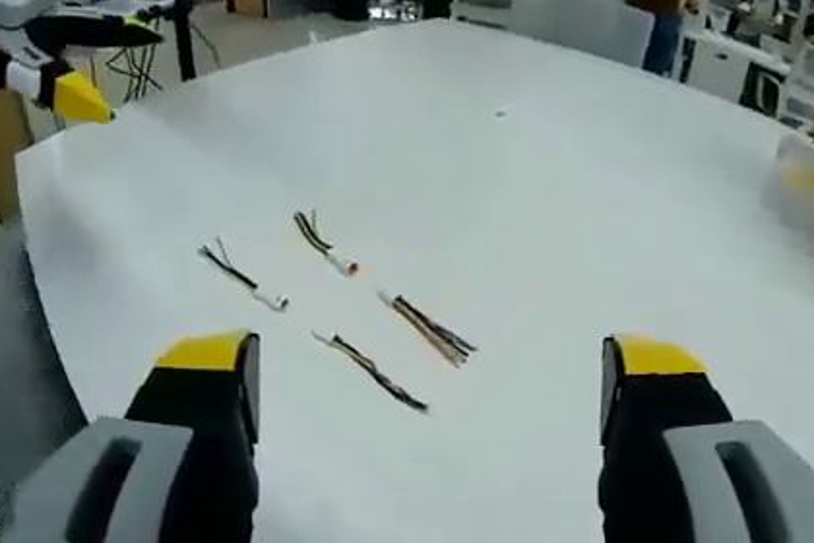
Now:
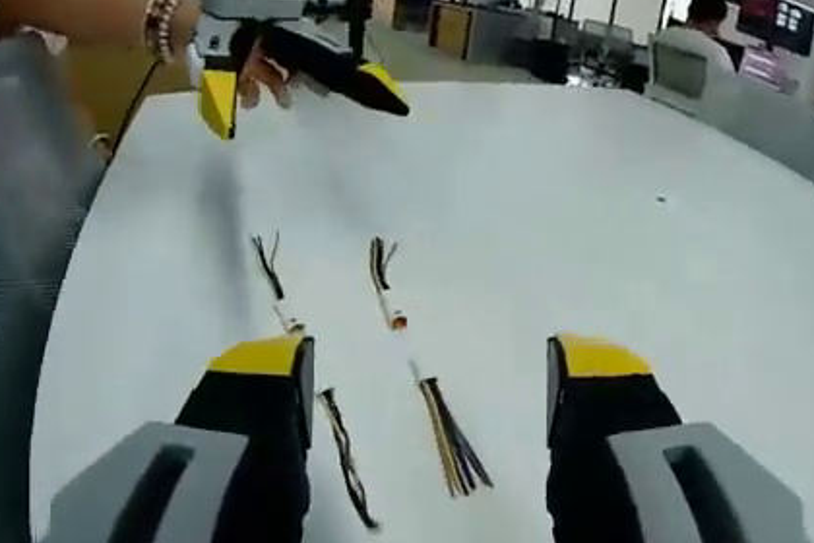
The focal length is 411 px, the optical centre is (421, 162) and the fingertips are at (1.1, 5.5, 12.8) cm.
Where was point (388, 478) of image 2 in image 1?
[412, 373]
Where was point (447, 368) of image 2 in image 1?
[407, 285]
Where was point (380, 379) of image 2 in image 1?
[363, 312]
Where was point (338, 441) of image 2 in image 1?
[364, 366]
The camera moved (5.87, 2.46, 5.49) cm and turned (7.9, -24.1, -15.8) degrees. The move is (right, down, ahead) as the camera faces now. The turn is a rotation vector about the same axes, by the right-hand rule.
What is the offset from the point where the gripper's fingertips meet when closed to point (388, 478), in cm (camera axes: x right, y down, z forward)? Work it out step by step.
In image 1: (412, 373)
Lens distortion: large, but it mostly cancels out here
Corrected for the turn = (412, 373) rotated by (-7.9, 24.1, 15.8) degrees = (522, 478)
Disparity in x = 522 - 388 = 134 px
Pixels from centre = 522 - 421 = 101 px
Depth = (focal length · move right - pixels from centre · move ahead) / disparity = (411 · 5.87 - 101 · 5.49) / 134 = (2412.57 - 554.49) / 134 = 1858.08 / 134 = 13.9 cm
Right of the camera ≈ -1.4 cm
Down from the camera ≈ 13.6 cm
Offset = (right, down, depth) - fingertips = (-1.4, 13.6, 13.9) - (1.1, 5.5, 12.8) = (-2.5, 8.1, 1.1) cm
Between the fingers? no
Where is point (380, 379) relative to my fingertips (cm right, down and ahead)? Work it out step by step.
In image 1: (363, 312)
Lens distortion: large, but it mostly cancels out here
Corrected for the turn = (363, 312) rotated by (-7.9, 24.1, 15.8) degrees = (488, 383)
Disparity in x = 488 - 380 = 108 px
Pixels from centre = 488 - 421 = 67 px
Depth = (focal length · move right - pixels from centre · move ahead) / disparity = (411 · 5.87 - 67 · 5.49) / 108 = (2412.57 - 367.83) / 108 = 2044.74 / 108 = 18.9 cm
Right of the camera ≈ -2.1 cm
Down from the camera ≈ 11.1 cm
Offset = (right, down, depth) - fingertips = (-2.1, 11.1, 18.9) - (1.1, 5.5, 12.8) = (-3.2, 5.6, 6.1) cm
Between the fingers? no
